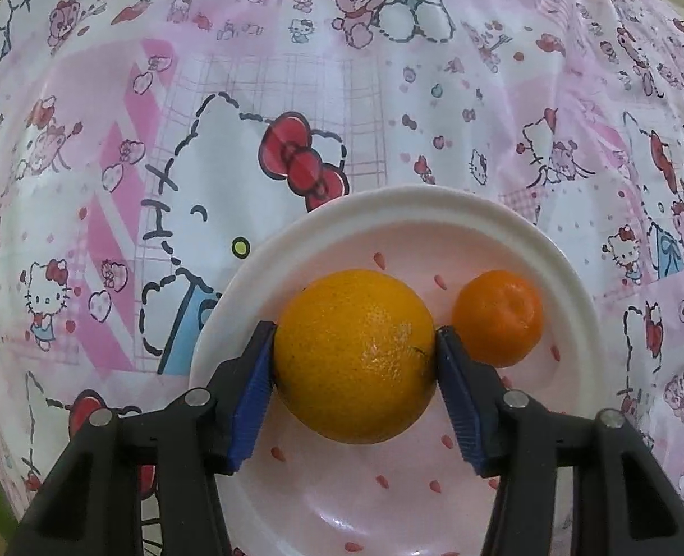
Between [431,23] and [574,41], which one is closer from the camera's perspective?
[431,23]

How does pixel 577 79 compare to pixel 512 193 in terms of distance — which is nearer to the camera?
pixel 512 193

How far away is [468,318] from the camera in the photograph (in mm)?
137

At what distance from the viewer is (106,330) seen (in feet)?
0.387

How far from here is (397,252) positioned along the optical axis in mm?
154

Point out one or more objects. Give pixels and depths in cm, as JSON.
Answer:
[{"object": "plate", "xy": [572, 288], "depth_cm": 14.9}, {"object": "big orange", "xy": [354, 357], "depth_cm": 9.5}, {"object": "mandarin", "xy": [497, 317], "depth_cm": 13.2}]

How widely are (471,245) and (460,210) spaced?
0.018 metres

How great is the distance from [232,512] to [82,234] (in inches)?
5.10

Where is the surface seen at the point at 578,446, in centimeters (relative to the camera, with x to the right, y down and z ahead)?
(5.3, 4.0, 5.9)

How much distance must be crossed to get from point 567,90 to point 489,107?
10.2 centimetres

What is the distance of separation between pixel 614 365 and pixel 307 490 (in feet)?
0.587

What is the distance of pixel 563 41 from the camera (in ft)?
0.616

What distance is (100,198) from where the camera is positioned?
0.123 m

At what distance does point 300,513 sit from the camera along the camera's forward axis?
0.126 m

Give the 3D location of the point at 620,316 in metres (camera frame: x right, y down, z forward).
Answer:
(0.166, 0.028, 0.157)

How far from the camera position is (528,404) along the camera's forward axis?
0.072 meters

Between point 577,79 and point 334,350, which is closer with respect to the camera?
point 334,350

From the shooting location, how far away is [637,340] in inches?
5.96
